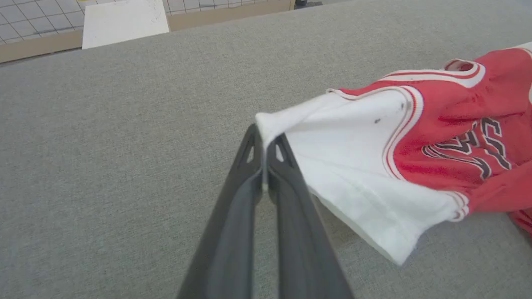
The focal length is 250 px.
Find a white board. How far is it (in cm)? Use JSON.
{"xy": [120, 21], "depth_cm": 66.7}
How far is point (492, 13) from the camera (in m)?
0.426
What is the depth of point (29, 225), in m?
0.188
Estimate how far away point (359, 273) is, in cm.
18.6
